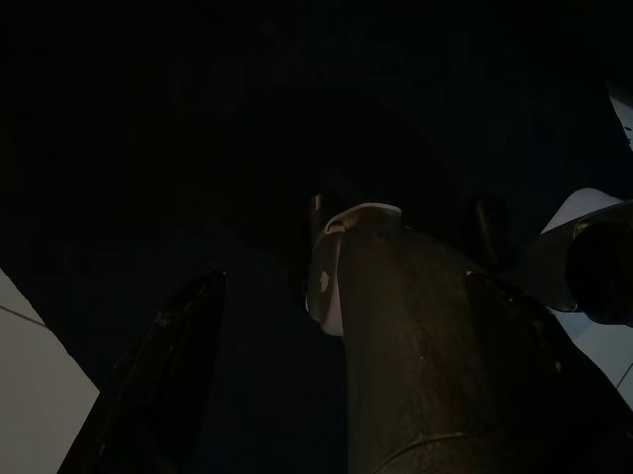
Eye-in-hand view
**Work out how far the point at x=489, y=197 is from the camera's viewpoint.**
The point at x=489, y=197 is at a depth of 24.0 inches.

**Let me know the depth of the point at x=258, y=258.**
The point at x=258, y=258 is at a depth of 22.1 inches.

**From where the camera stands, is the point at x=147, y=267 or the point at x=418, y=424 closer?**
From the camera's viewpoint, the closer of the point at x=147, y=267 and the point at x=418, y=424 is the point at x=418, y=424.

